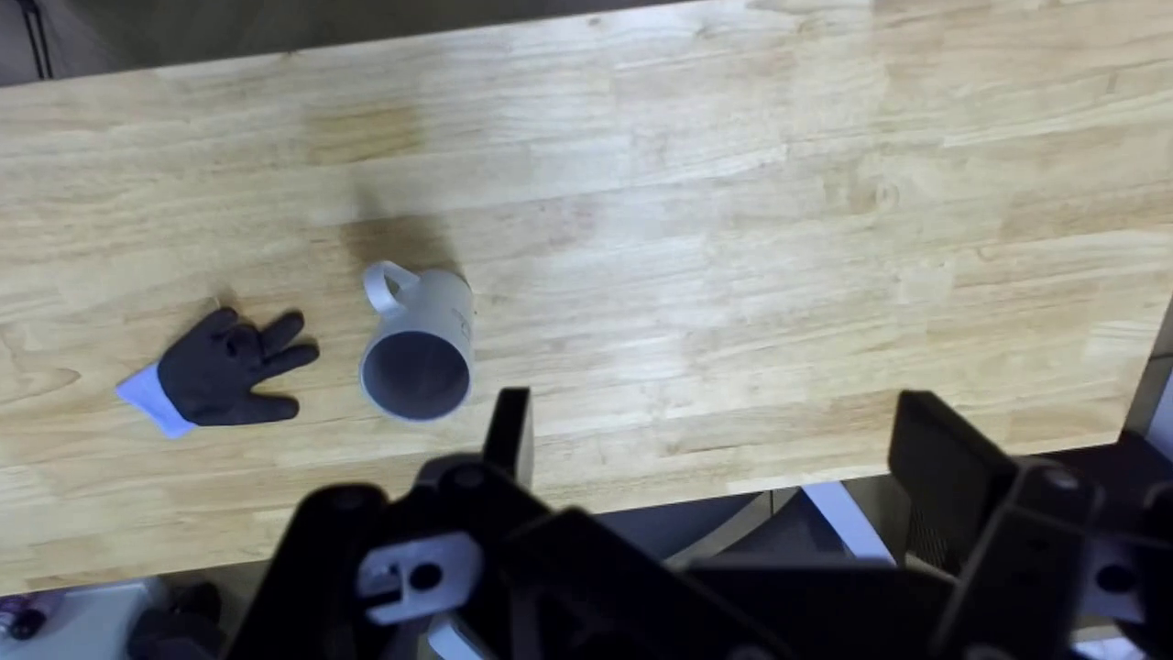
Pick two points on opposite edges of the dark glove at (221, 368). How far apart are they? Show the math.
Physical size ≈ 19.0 cm
Edges: (119, 385), (318, 353)
Size in the image = √((318 - 119)² + (385 - 353)²) = 202 px
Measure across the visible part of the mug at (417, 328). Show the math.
Physical size ≈ 12.8 cm
Edges: (413, 421), (420, 273)
Size in the image = √((420 - 413)² + (421 - 273)²) = 148 px
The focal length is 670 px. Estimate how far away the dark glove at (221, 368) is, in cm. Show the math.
Distance from the camera = focal length × physical size / size in the image = 670 × 19.0 / 202 = 63.0 cm
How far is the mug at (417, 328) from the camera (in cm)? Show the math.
Distance from the camera = focal length × physical size / size in the image = 670 × 12.8 / 148 = 57.9 cm
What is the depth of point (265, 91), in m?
0.519
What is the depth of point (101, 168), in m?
0.537
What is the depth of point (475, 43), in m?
0.515
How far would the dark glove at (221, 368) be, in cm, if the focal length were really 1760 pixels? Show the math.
Distance from the camera = focal length × physical size / size in the image = 1760 × 19.0 / 202 = 165.5 cm
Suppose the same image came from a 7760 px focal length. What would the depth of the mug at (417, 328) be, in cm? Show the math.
Distance from the camera = focal length × physical size / size in the image = 7760 × 12.8 / 148 = 671.1 cm
